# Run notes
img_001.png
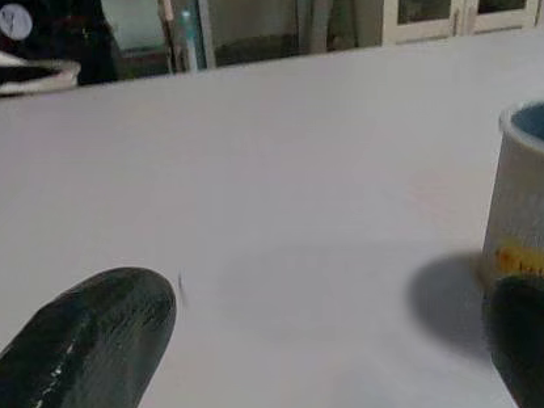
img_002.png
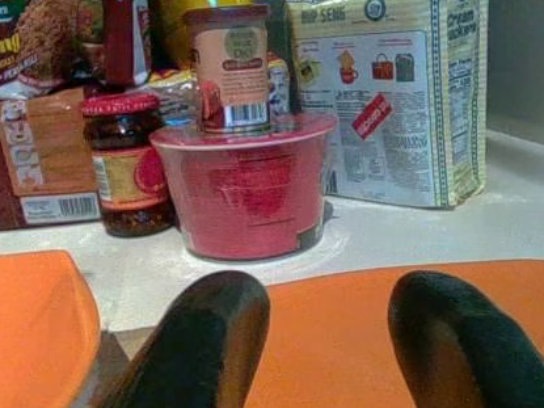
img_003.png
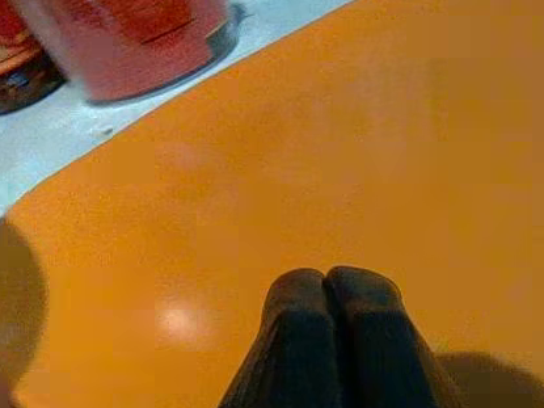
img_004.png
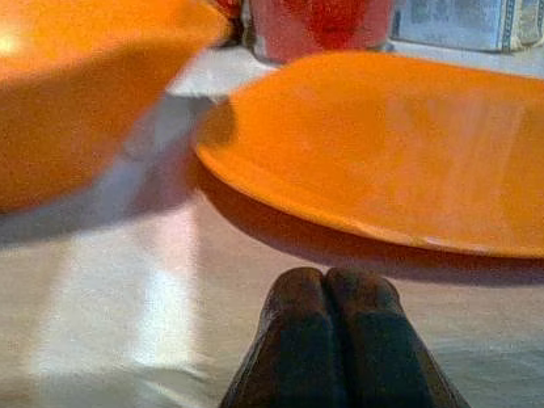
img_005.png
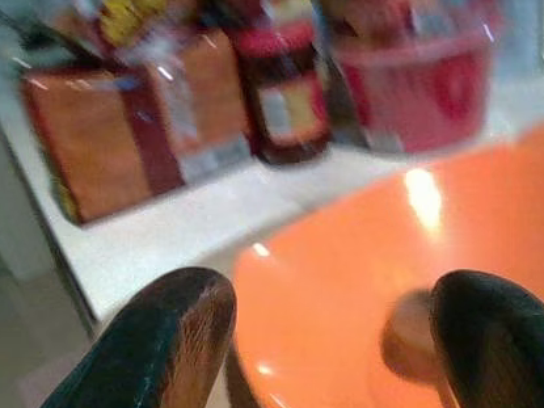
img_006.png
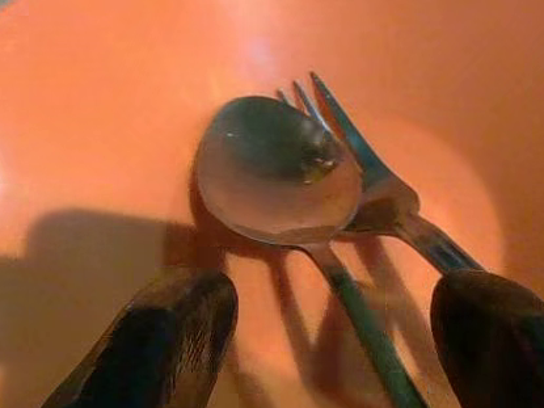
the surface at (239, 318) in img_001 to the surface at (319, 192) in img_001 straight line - 12.5 cm.
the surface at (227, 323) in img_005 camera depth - 10.4 cm.
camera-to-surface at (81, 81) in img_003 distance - 31.5 cm.
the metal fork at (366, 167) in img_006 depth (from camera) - 15.4 cm.
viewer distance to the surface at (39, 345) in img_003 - 14.7 cm.
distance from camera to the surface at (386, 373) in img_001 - 20.3 cm.
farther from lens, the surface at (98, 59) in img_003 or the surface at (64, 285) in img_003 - The surface at (98, 59) in img_003.
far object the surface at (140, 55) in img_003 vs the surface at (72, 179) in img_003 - The surface at (140, 55) in img_003.
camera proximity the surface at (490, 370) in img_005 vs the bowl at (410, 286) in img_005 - The surface at (490, 370) in img_005.
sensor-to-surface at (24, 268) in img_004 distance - 15.1 cm.
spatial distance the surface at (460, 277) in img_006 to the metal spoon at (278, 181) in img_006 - 6.8 cm.
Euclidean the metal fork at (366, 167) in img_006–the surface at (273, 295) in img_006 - 4.7 cm.
